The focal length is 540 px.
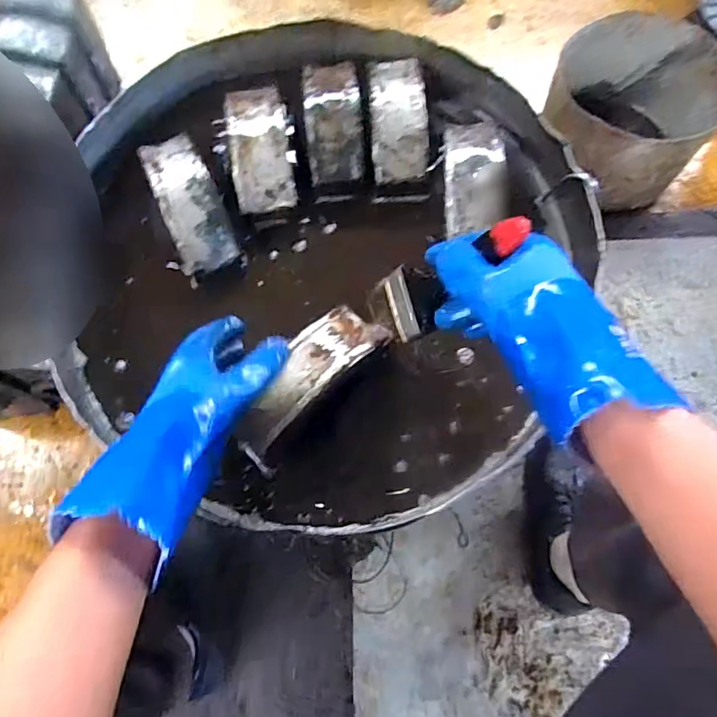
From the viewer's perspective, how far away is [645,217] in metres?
1.058

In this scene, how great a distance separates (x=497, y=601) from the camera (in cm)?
79.1

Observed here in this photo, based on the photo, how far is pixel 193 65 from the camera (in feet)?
2.092

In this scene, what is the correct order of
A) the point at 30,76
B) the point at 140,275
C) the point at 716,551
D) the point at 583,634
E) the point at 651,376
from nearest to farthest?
the point at 716,551 < the point at 651,376 < the point at 140,275 < the point at 30,76 < the point at 583,634

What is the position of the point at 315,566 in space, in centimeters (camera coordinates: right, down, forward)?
(-6.6, 31.7, 80.1)

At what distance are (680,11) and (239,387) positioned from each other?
1288 millimetres

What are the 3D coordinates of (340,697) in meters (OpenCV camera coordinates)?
(-0.026, 0.493, 0.758)

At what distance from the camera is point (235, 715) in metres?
0.757

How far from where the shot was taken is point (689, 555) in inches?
12.29

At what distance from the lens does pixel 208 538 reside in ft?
2.631

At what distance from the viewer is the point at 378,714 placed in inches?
29.41

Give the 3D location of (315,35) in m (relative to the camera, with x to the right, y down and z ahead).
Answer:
(-0.053, -0.387, 0.662)

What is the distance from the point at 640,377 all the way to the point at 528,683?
63.6 centimetres

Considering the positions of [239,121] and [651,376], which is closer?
[651,376]

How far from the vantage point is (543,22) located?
1204 mm

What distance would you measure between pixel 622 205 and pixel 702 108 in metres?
0.213

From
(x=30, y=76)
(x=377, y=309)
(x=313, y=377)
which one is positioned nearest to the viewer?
(x=313, y=377)

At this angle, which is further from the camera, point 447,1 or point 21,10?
point 447,1

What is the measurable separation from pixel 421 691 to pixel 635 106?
1.122 metres

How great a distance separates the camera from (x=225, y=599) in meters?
0.797

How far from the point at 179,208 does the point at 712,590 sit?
1.811 feet

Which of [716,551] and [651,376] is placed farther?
[651,376]

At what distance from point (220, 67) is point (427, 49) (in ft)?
0.811
